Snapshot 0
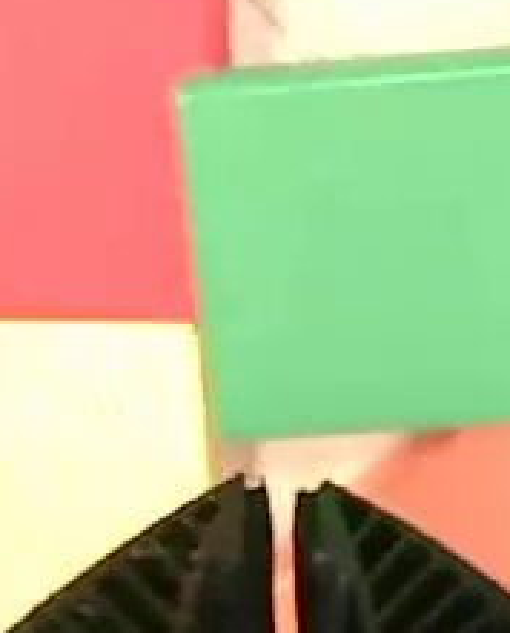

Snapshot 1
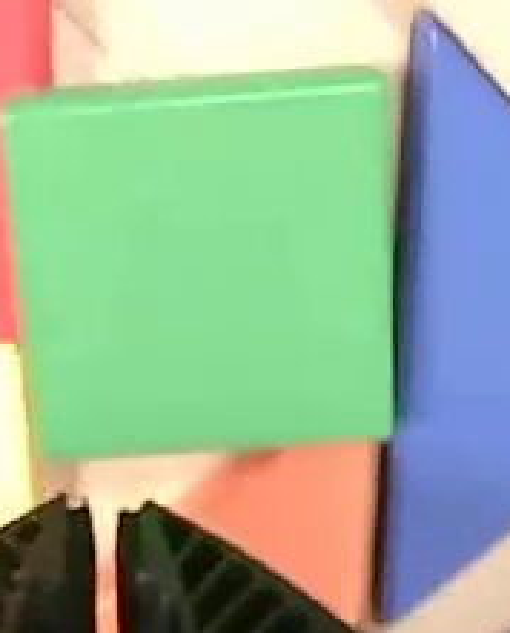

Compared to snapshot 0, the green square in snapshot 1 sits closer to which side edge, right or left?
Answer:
left
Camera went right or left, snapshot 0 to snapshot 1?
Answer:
right
